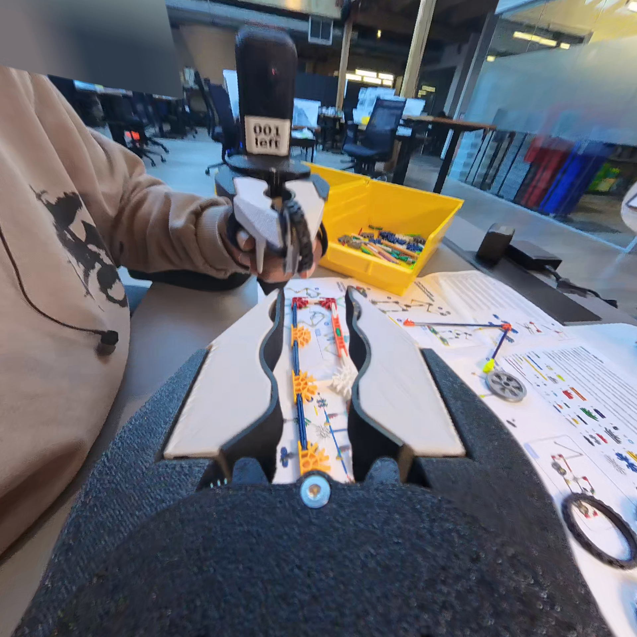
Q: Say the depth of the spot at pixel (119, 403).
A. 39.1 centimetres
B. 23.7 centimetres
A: B.
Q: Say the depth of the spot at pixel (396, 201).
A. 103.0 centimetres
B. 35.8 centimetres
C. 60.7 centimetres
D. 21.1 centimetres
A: C.
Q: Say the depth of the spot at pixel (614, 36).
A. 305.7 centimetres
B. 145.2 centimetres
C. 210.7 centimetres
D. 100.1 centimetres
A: A.
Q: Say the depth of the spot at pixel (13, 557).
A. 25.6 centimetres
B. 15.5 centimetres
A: B.
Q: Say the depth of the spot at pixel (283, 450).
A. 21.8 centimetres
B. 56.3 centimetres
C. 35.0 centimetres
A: A.
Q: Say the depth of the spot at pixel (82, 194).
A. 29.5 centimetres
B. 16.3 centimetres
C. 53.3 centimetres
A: A.
